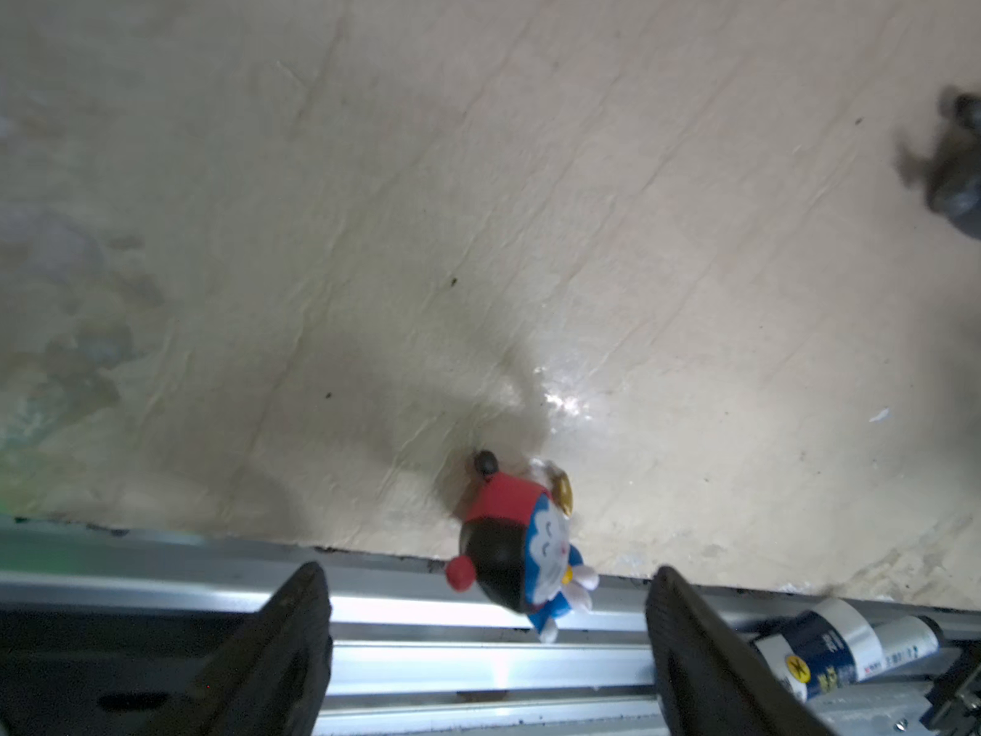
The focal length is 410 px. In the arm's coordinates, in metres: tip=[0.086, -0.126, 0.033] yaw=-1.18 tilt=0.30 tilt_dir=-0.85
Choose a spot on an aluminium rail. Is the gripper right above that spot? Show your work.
Aluminium rail: pixel (120, 574)
Where the gripper would land: (490, 584)
Error right in the image ≈ -0.084 m
Error up in the image ≈ -0.001 m
Image right, in the arm's axes = (cos(yaw), sin(yaw)) = (cos(-1.18), sin(-1.18)) = (0.381, -0.925)
Image up, in the arm's axes = (-sin(yaw), cos(yaw)) = (0.925, 0.381)
Move = error right · image right + error up · image up = -0.084 · (0.381, -0.925) + (-0.001) · (0.925, 0.381) = (-0.033, 0.077) m
Target = tip + move = (0.086, -0.126) + (-0.033, 0.077) = (0.053, -0.049) m
Length of the move = √((-0.033)² + 0.077²) = 0.084 m
Lined up (within 0.02 m)? 0.084 ≥ 0.02, so no
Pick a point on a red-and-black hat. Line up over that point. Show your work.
Red-and-black hat: pixel (514, 542)
Where the gripper would land: (490, 584)
Error right in the image ≈ 0.007 m
Error up in the image ≈ 0.008 m
Image right, in the arm's axes = (cos(yaw), sin(yaw)) = (cos(-1.18), sin(-1.18)) = (0.381, -0.925)
Image up, in the arm's axes = (-sin(yaw), cos(yaw)) = (0.925, 0.381)
Move = error right · image right + error up · image up = 0.007 · (0.381, -0.925) + 0.008 · (0.925, 0.381) = (0.010, -0.003) m
Target = tip + move = (0.086, -0.126) + (0.010, -0.003) = (0.096, -0.129) m
Length of the move = √(0.010² + (-0.003)²) = 0.010 m
Lined up before the move (within 0.02 m)? 0.010 < 0.02, so yes
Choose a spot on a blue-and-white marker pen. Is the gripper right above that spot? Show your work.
Blue-and-white marker pen: pixel (850, 643)
Where the gripper would land: (490, 584)
Error right in the image ≈ 0.163 m
Error up in the image ≈ -0.091 m
Image right, in the arm's axes = (cos(yaw), sin(yaw)) = (cos(-1.18), sin(-1.18)) = (0.381, -0.925)
Image up, in the arm's axes = (-sin(yaw), cos(yaw)) = (0.925, 0.381)
Move = error right · image right + error up · image up = 0.163 · (0.381, -0.925) + (-0.091) · (0.925, 0.381) = (-0.022, -0.185) m
Target = tip + move = (0.086, -0.126) + (-0.022, -0.185) = (0.064, -0.311) m
Length of the move = √((-0.022)² + (-0.185)²) = 0.186 m
Lined up (within 0.02 m)? 0.186 ≥ 0.02, so no
